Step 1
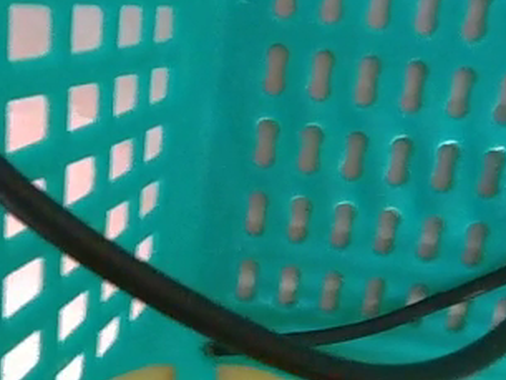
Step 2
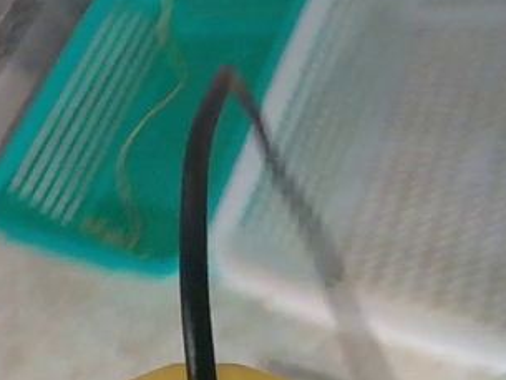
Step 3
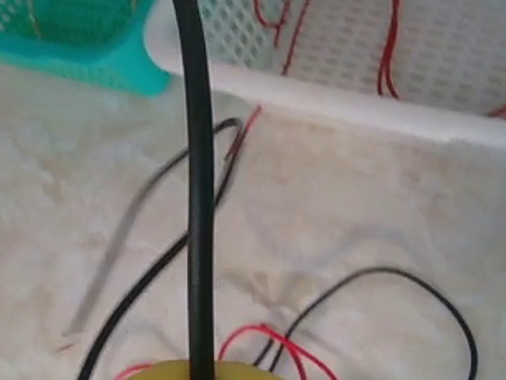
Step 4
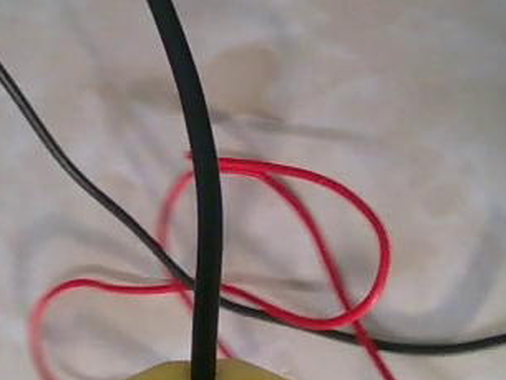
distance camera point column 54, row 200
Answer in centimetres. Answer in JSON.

{"estimate_cm": 26}

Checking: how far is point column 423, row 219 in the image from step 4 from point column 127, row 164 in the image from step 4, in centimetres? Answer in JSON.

{"estimate_cm": 11}

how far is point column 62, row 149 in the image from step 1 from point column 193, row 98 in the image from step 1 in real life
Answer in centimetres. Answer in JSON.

{"estimate_cm": 5}

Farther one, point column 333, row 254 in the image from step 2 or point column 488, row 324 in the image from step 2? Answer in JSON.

{"estimate": "point column 333, row 254 in the image from step 2"}

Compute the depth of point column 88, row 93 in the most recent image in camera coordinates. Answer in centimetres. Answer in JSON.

{"estimate_cm": 25}

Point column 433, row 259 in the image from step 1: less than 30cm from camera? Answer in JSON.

{"estimate": true}

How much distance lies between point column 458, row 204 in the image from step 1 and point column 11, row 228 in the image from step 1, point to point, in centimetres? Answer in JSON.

{"estimate_cm": 11}

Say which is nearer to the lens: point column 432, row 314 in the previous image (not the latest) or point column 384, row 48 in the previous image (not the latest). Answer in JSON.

{"estimate": "point column 432, row 314 in the previous image (not the latest)"}

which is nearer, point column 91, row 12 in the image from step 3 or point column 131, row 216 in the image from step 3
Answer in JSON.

{"estimate": "point column 131, row 216 in the image from step 3"}

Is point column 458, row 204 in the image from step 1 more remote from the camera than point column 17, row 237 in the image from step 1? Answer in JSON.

{"estimate": true}

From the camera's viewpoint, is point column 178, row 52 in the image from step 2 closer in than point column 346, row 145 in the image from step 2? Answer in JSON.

{"estimate": false}

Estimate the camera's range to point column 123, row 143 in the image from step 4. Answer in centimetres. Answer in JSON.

{"estimate_cm": 24}

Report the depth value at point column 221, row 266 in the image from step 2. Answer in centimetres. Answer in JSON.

{"estimate_cm": 44}

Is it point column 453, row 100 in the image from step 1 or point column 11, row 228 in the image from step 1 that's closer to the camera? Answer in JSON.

{"estimate": "point column 11, row 228 in the image from step 1"}

